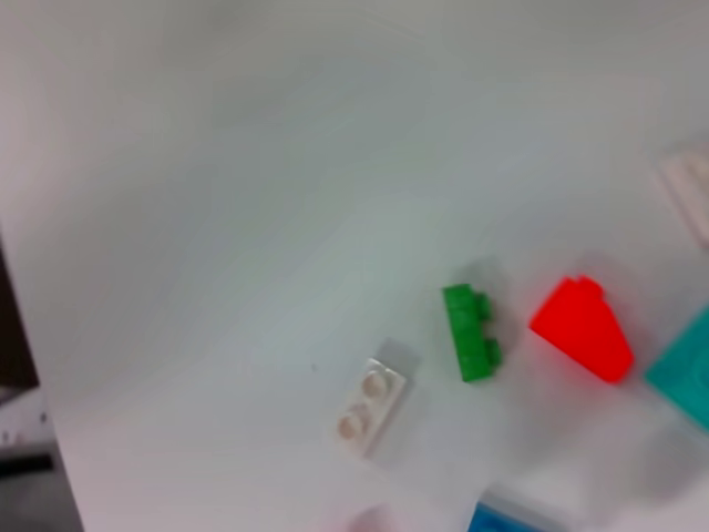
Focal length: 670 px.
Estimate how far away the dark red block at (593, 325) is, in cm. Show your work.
Real span ≈ 2.0 cm
Endpoints: (572, 357), (607, 306)
Span in the image = √((607 - 572)² + (357 - 306)²) = 62 px
Distance from the camera = focal length × real span / span in the image = 670 × 2.0 / 62 = 21.6 cm
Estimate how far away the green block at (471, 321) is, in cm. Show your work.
Real span ≈ 3.1 cm
Endpoints: (463, 285), (484, 377)
Span in the image = √((484 - 463)² + (377 - 285)²) = 94 px
Distance from the camera = focal length × real span / span in the image = 670 × 3.1 / 94 = 22.1 cm
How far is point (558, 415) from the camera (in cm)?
22.4
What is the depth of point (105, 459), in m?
0.257
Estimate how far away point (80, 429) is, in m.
0.262
